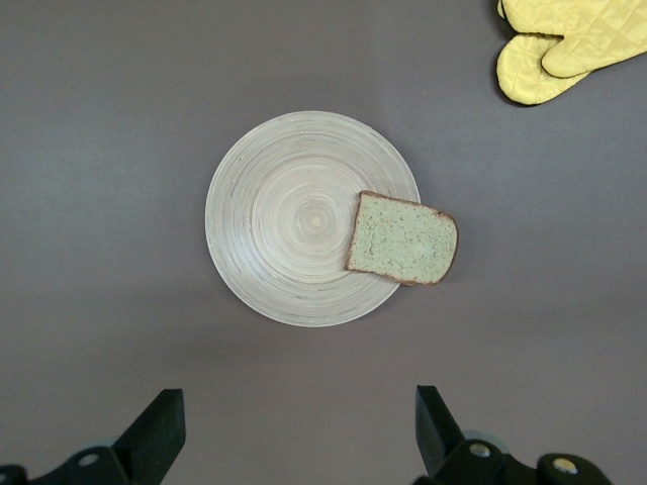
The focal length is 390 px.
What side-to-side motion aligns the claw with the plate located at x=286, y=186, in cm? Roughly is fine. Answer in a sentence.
The lateral move that lines the hand up with the plate located at x=286, y=186 is 5 cm to the left.
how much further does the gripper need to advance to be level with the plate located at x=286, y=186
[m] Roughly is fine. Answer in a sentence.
Measured along the approach axis, the fingertips are short of the plate located at x=286, y=186 by 0.41 m.
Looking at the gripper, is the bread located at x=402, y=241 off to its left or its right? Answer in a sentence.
The bread located at x=402, y=241 is positioned to the gripper's right.
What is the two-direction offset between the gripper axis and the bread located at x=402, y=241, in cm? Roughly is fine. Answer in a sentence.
The in-plane displacement from the gripper axis to the bread located at x=402, y=241 amounts to 11 cm to the right and 4 cm up.
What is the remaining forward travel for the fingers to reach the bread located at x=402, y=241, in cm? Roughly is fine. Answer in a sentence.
Along the gripper's pointing direction, the bread located at x=402, y=241 lies ahead of the fingertips by 37 cm.
